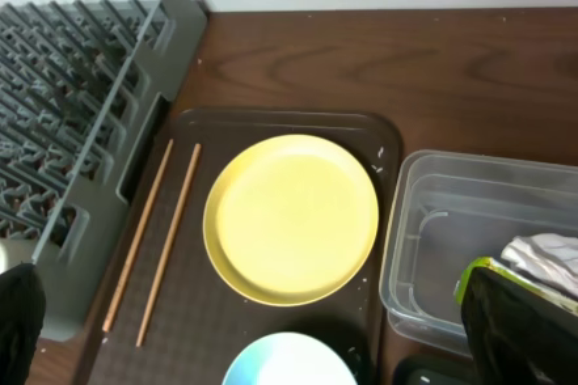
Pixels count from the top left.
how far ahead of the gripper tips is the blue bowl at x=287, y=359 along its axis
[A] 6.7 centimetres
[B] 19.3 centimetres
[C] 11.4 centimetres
[B] 19.3 centimetres
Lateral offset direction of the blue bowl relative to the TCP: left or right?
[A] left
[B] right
[B] right
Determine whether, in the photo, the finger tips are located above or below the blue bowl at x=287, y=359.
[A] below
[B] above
[B] above
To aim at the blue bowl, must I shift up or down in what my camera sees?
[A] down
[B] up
[A] down
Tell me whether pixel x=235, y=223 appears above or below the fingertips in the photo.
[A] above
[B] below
[A] above
